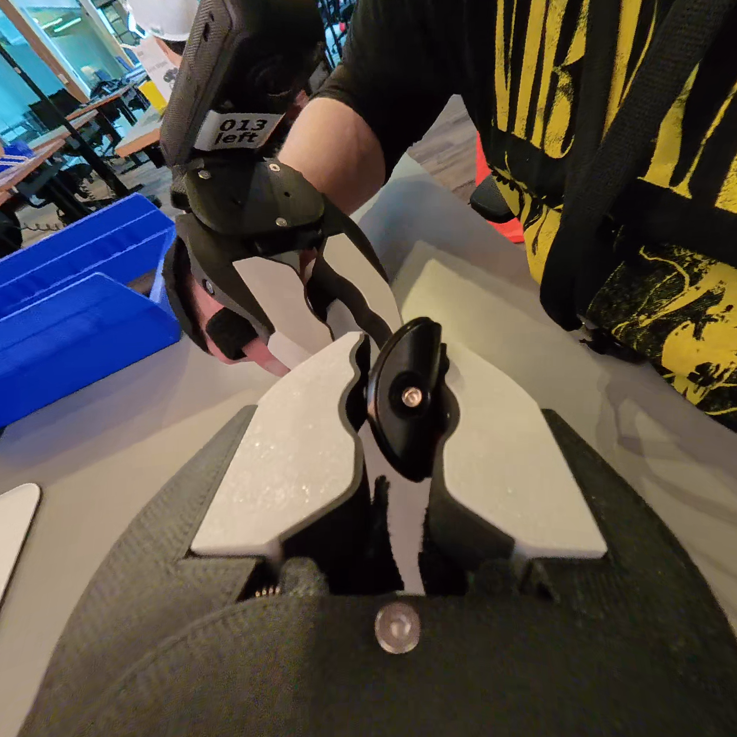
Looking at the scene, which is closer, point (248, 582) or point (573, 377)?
point (248, 582)

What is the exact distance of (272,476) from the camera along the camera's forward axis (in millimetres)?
77

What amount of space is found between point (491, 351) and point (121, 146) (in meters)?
1.822

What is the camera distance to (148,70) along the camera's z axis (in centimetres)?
160.8

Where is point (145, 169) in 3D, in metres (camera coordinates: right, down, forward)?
(-2.545, -2.307, 4.628)

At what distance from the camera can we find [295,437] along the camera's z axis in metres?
0.085

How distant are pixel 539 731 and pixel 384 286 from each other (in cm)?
19.6

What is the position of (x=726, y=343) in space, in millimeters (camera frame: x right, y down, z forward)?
(162, -11, 155)

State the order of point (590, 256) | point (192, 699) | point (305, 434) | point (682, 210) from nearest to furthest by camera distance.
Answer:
point (192, 699), point (305, 434), point (682, 210), point (590, 256)

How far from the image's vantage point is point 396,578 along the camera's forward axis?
0.199m

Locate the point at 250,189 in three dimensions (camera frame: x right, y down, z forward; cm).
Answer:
(-6.0, -9.4, 20.5)

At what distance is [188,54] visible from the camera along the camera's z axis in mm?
163

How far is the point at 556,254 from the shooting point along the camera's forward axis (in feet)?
0.600

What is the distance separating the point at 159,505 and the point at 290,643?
0.038 m

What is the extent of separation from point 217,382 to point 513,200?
0.993 feet

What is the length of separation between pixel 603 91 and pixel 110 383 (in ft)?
1.623

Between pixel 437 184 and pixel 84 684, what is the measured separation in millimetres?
501

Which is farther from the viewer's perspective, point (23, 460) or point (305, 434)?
point (23, 460)

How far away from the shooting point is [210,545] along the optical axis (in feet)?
0.213

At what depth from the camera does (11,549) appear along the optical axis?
0.319 meters

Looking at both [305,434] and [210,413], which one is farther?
[210,413]

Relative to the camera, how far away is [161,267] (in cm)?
46.7

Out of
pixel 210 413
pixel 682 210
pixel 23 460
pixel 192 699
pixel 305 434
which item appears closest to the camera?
pixel 192 699
